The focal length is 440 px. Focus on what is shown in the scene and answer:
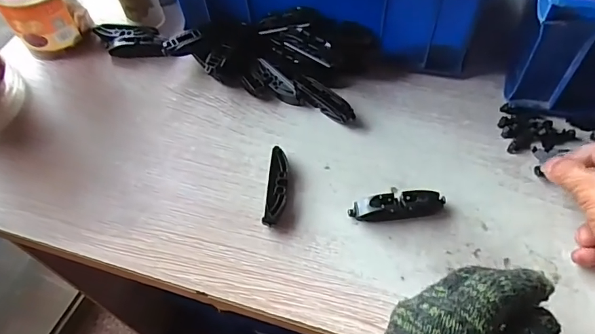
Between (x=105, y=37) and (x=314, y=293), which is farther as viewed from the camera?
(x=105, y=37)

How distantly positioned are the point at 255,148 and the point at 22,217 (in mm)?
224

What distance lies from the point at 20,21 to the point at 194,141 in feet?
0.80

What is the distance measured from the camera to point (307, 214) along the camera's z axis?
0.40m

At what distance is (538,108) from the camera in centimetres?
44.3

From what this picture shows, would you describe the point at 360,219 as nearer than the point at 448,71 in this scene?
Yes

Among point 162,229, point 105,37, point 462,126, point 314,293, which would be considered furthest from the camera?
point 105,37

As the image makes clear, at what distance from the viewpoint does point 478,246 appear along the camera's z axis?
0.37 m

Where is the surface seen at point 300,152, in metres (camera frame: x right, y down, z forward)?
(0.003, -0.015, 0.435)

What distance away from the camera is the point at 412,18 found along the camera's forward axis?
17.05 inches

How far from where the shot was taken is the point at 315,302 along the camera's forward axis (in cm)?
35.4

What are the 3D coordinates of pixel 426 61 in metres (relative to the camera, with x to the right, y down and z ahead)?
(0.137, -0.112, 0.470)

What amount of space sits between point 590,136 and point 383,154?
0.20m

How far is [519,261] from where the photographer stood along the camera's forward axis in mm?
363

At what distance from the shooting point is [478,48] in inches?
18.15

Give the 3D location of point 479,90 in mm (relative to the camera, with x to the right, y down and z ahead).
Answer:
(191, -80, 465)

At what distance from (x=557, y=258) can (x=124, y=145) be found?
42.1 centimetres

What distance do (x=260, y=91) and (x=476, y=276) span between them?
0.934 ft

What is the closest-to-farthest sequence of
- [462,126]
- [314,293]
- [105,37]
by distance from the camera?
[314,293] < [462,126] < [105,37]

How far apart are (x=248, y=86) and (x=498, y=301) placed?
317mm

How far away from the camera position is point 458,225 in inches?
15.14

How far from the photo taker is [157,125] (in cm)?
46.9

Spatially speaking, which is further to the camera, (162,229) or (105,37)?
(105,37)
